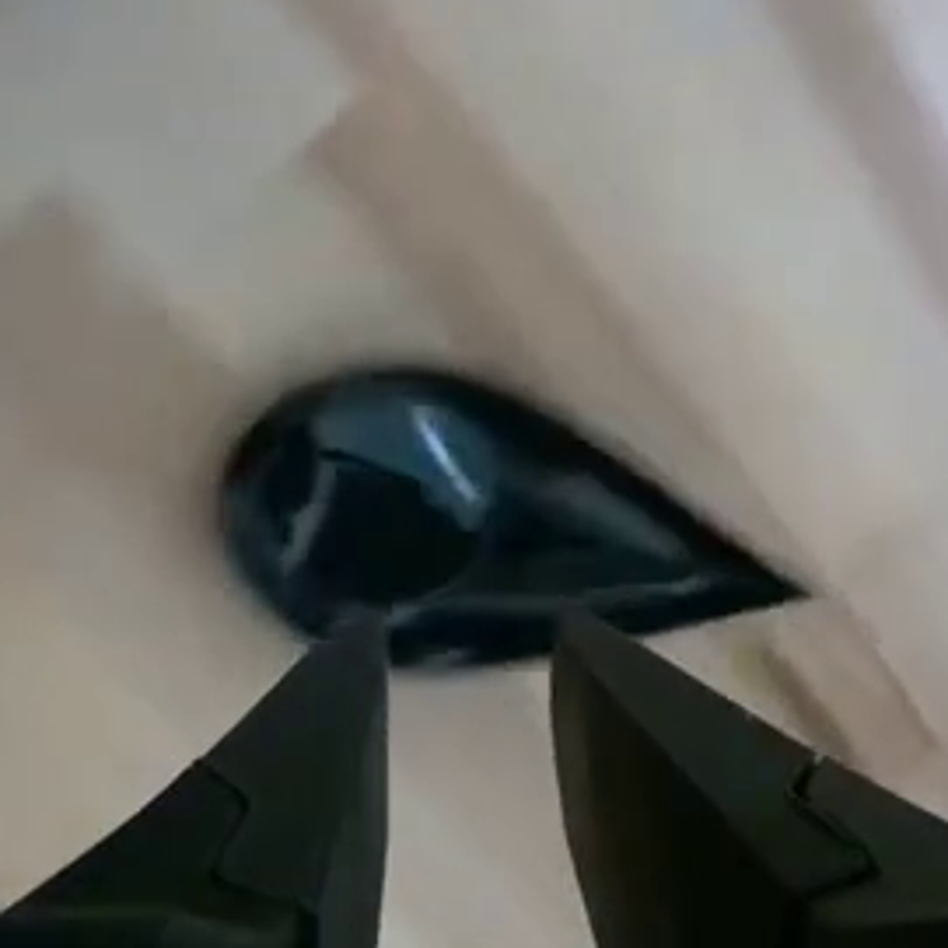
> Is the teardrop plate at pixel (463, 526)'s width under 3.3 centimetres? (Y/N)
N
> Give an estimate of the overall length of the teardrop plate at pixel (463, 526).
8.4 centimetres
